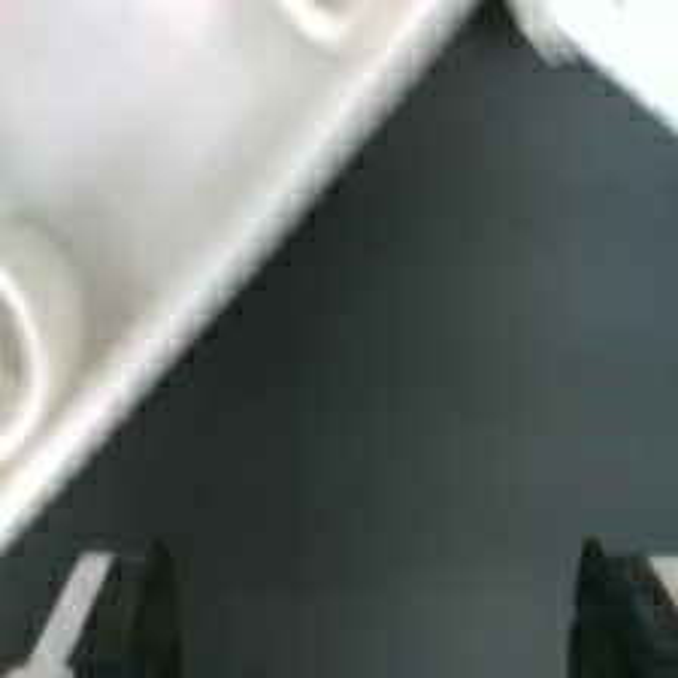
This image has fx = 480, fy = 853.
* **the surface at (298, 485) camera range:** 0.166 m
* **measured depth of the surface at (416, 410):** 0.166 m
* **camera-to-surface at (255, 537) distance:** 0.167 m
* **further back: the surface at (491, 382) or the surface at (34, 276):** the surface at (491, 382)
